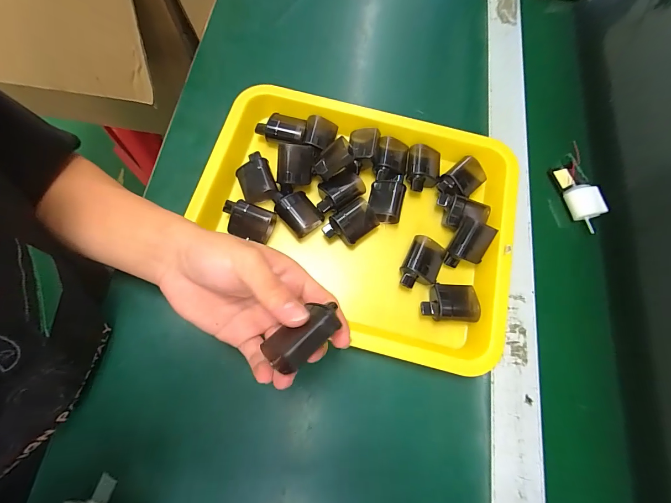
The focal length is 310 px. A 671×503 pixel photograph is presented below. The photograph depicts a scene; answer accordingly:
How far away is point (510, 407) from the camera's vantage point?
0.305 m

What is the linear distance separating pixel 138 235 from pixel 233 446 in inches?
8.18

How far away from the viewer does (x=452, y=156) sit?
375 millimetres

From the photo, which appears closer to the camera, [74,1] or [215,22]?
[74,1]

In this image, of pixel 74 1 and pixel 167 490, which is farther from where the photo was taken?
pixel 74 1

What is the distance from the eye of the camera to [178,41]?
0.429 meters

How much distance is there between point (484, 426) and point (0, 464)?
0.404 m

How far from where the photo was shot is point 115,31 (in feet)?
1.197

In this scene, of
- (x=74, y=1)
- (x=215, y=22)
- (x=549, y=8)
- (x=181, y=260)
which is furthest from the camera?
(x=549, y=8)

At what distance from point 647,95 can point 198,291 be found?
6.115 ft

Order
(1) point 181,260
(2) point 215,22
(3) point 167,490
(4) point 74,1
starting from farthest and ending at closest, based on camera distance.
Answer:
(2) point 215,22
(4) point 74,1
(3) point 167,490
(1) point 181,260

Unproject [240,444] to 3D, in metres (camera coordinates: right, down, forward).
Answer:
(-0.088, 0.180, 0.291)

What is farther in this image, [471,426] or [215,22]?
[215,22]

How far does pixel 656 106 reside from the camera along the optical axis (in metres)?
1.322

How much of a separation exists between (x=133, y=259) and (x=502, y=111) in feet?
1.616

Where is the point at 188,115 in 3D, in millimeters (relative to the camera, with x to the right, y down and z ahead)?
(-189, -174, 400)

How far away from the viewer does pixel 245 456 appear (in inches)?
11.29

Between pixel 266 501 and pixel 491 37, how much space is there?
2.034 feet

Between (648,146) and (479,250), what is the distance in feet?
5.998

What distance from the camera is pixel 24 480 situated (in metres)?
0.286

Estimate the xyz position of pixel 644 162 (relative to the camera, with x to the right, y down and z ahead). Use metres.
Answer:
(1.556, -0.446, 1.573)

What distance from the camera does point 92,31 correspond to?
1.219 feet

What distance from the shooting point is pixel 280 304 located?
0.621ft
